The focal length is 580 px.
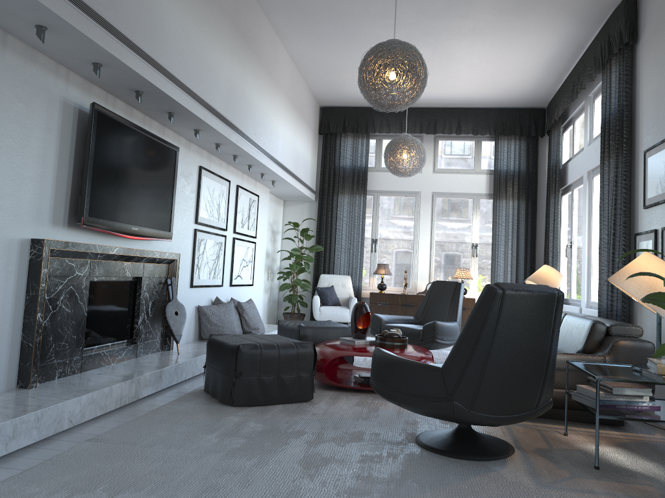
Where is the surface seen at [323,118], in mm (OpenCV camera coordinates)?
(-139, -1593, 8507)

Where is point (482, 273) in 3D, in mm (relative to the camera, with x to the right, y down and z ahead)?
(2106, 667, 8095)

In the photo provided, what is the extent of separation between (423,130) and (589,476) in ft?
20.4

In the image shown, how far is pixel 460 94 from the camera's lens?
25.2 feet

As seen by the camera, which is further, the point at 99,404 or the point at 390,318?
the point at 390,318

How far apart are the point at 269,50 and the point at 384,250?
11.7 feet

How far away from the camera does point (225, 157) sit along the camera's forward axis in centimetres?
554

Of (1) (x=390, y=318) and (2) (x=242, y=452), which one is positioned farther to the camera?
(1) (x=390, y=318)

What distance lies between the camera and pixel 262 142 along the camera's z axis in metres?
5.69

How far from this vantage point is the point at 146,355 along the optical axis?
13.8 ft

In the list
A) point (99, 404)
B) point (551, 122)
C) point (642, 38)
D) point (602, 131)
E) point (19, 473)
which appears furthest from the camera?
point (551, 122)

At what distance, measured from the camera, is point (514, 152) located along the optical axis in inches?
316

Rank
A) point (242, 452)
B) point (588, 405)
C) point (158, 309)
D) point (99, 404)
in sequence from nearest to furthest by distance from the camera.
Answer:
point (242, 452) < point (588, 405) < point (99, 404) < point (158, 309)

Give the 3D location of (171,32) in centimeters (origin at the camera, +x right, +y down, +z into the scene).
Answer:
(-102, -122, 363)

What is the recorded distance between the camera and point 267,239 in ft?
25.8

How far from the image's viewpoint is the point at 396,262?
8291 mm

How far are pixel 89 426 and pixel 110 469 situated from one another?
677 millimetres

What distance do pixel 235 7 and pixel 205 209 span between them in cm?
178

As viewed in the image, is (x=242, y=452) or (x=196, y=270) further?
(x=196, y=270)

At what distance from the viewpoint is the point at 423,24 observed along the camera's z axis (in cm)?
565

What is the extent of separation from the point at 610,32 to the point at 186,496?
16.8 feet

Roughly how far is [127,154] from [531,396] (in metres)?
2.76

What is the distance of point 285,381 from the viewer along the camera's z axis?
354 centimetres
